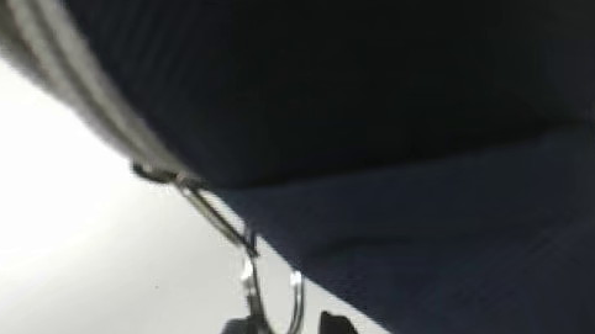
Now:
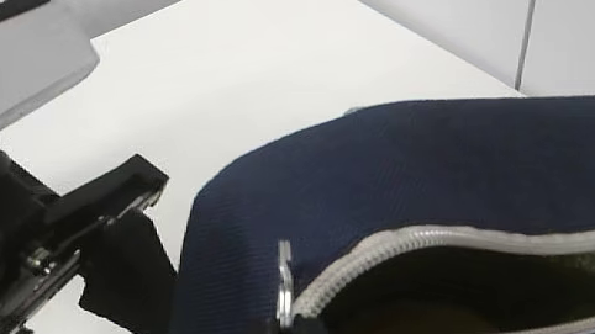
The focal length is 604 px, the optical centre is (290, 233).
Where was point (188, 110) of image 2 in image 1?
out of view
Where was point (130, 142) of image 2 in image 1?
out of view
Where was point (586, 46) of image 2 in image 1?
out of view
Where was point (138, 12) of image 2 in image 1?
out of view
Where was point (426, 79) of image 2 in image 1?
out of view
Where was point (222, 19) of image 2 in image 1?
out of view
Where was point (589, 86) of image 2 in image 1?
out of view
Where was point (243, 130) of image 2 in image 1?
out of view
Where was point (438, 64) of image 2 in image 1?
out of view
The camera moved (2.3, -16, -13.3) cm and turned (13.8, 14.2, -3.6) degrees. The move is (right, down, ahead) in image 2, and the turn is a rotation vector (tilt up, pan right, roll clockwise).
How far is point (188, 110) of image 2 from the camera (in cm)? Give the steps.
In image 1: out of view, so can't triangulate
Estimated depth ≈ 62.8 cm
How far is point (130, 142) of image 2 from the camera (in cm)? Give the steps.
In image 1: out of view, so can't triangulate
Estimated depth ≈ 60.6 cm
